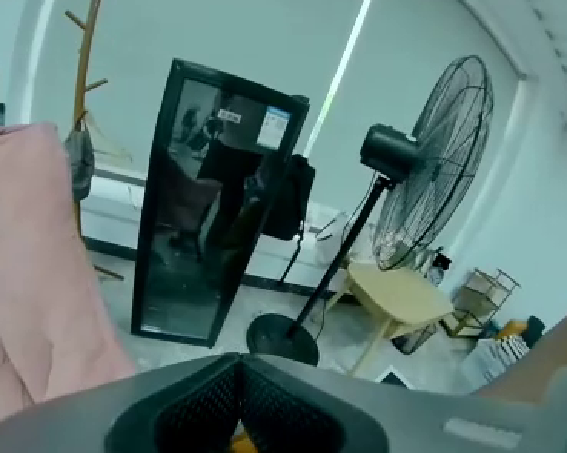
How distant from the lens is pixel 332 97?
1.31m

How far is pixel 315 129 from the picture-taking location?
54.24 inches

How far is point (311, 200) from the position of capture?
1564mm

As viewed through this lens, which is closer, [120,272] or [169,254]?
[169,254]

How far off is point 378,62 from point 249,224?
4.474 ft

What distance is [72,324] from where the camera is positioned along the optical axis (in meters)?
0.19

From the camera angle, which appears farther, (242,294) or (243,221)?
(242,294)

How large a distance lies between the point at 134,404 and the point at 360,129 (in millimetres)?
1642

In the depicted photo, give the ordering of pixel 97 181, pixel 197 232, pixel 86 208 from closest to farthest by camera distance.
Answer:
1. pixel 197 232
2. pixel 86 208
3. pixel 97 181

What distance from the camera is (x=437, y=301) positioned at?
55.68 inches

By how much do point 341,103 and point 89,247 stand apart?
174.3 centimetres

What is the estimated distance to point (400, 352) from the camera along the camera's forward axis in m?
1.49

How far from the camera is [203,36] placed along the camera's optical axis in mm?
974

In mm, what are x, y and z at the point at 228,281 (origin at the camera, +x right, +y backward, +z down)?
(-195, -798, 199)

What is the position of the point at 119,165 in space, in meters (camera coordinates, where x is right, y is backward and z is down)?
(-0.986, -1.184, -0.401)

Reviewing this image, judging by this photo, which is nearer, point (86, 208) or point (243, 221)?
point (243, 221)

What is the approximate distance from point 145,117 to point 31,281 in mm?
1186

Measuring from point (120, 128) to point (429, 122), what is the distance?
141.1 cm

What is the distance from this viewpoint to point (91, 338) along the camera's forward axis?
19.5 centimetres

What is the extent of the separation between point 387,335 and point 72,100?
6.833ft

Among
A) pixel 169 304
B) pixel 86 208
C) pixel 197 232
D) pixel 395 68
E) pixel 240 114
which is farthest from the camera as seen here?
pixel 395 68

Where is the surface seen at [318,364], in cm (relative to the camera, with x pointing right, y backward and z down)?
(20.9, -112.2, 72.4)

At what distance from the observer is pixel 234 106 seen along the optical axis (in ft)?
1.84
